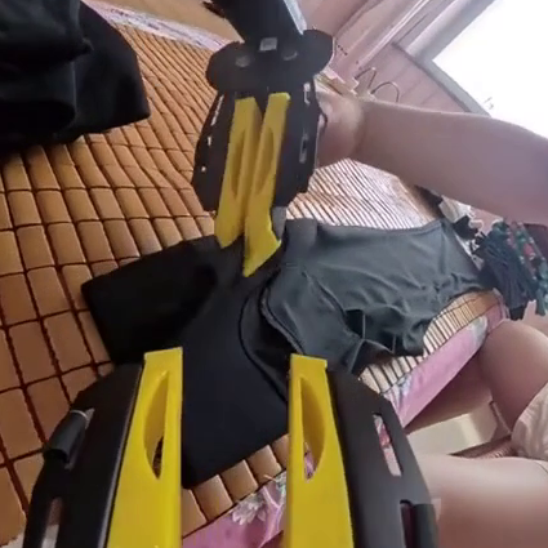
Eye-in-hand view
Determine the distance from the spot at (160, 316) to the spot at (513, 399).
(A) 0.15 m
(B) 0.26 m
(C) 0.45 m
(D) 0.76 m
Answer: D
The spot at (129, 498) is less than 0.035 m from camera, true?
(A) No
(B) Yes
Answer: A
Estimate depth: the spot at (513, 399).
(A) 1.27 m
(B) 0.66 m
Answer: B
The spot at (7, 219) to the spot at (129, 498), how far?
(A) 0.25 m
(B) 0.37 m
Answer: A
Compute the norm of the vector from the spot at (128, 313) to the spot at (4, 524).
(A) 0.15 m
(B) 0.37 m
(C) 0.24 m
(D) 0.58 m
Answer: A
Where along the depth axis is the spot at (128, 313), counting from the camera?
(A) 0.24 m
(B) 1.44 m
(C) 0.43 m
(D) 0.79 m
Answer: A
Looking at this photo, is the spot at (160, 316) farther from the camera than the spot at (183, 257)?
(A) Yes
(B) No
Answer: B
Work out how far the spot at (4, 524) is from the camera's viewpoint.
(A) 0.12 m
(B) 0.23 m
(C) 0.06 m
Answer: A
